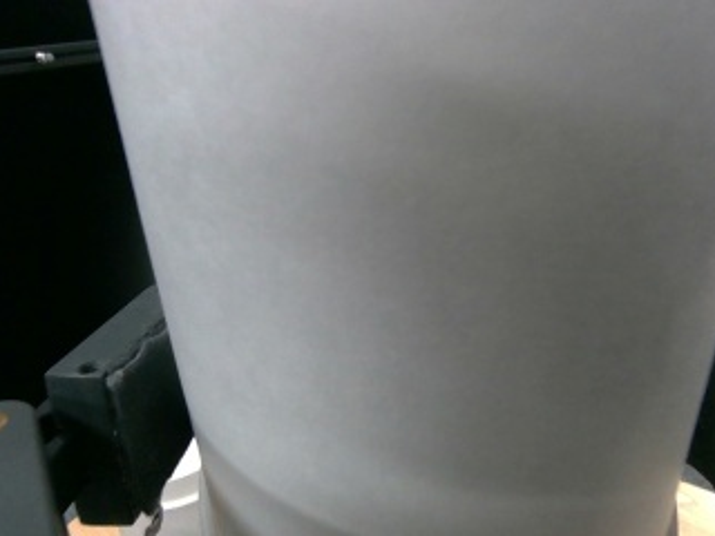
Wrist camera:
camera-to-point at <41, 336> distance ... 97.4 centimeters
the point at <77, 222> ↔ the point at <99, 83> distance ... 27.6 centimeters
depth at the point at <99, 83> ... 96.7 centimeters
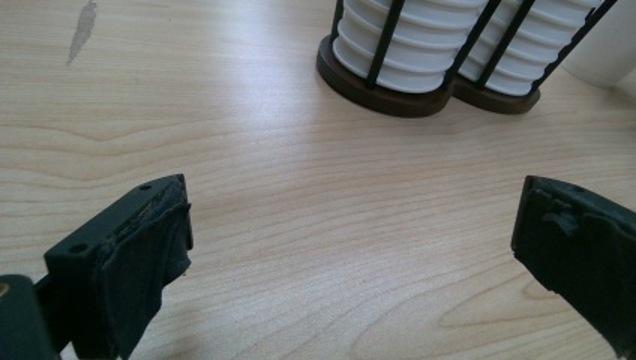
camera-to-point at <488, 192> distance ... 18.9 centimeters
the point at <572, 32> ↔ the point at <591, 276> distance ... 24.1 centimeters
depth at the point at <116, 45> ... 20.8 centimeters
